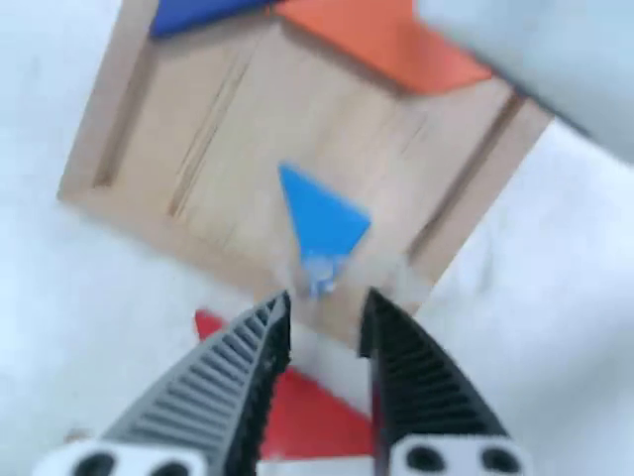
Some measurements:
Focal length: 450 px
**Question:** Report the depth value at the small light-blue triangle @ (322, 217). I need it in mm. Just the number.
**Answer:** 150

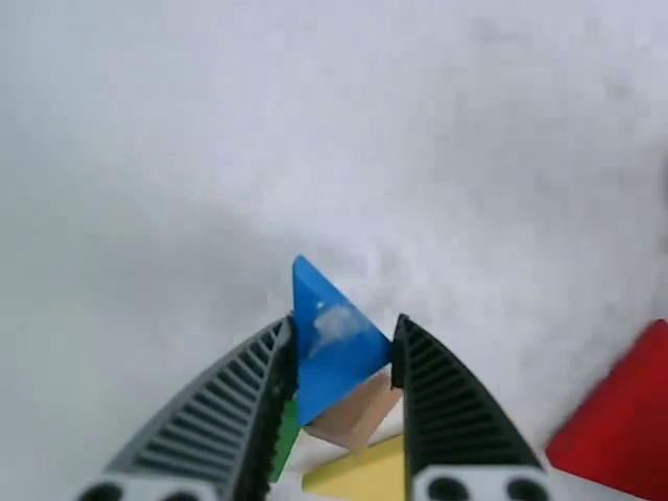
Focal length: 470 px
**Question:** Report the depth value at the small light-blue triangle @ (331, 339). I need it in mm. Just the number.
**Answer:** 120

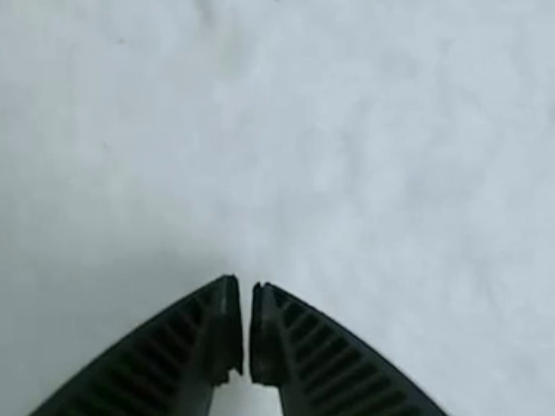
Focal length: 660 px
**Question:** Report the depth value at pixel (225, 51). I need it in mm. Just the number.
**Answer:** 134

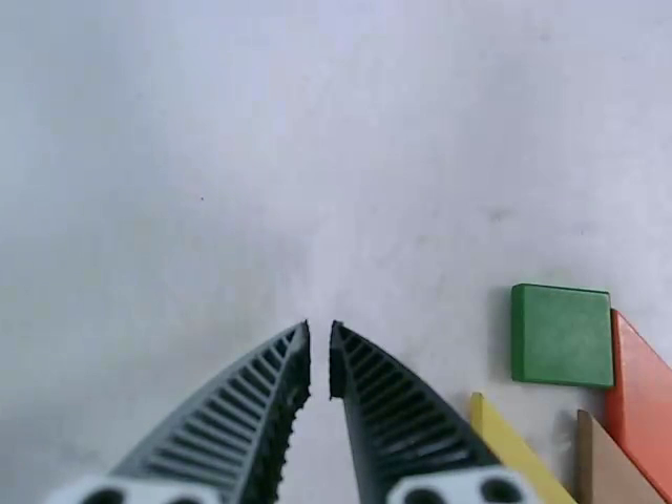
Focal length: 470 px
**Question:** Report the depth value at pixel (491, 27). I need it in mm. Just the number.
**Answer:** 193

